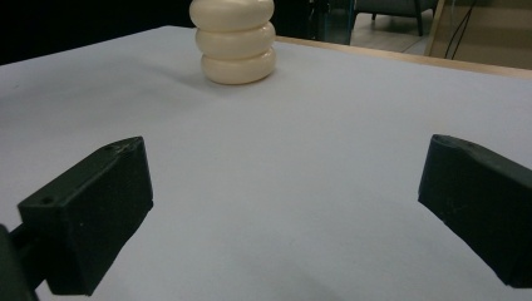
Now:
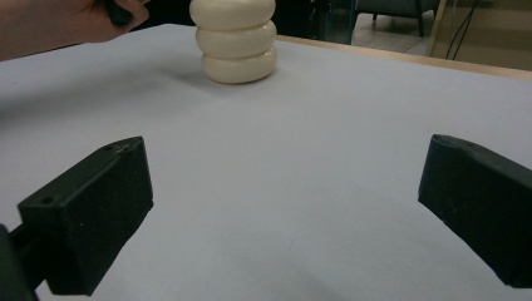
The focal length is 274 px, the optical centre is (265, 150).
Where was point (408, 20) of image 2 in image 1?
[407, 19]
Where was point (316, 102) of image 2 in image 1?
[315, 102]
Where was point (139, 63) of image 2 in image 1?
[139, 64]
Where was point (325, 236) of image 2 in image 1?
[325, 235]
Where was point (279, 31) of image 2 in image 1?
[278, 33]
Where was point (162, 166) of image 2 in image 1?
[163, 167]
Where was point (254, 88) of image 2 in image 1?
[253, 89]
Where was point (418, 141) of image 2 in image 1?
[417, 140]
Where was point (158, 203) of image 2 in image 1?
[158, 203]
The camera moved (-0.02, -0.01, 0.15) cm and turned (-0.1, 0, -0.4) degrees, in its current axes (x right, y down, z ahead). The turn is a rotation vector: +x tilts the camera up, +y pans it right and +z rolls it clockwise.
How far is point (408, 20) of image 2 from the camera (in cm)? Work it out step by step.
Match in image 1: (407, 19)
Lens distortion: small
Without the rotation = (407, 19) rotated by (0.1, 0, 0.4) degrees = (408, 19)
Disparity in y = 19 - 20 = -1 px, too small to triangulate
Estimated depth ≈ 357.7 cm
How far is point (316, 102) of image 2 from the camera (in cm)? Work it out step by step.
Match in image 1: (315, 102)
Lens distortion: small
Without the rotation = (315, 102) rotated by (0.1, 0, 0.4) degrees = (315, 102)
Disparity in x = 315 - 316 = -1 px, too small to triangulate
Estimated depth ≈ 29.9 cm
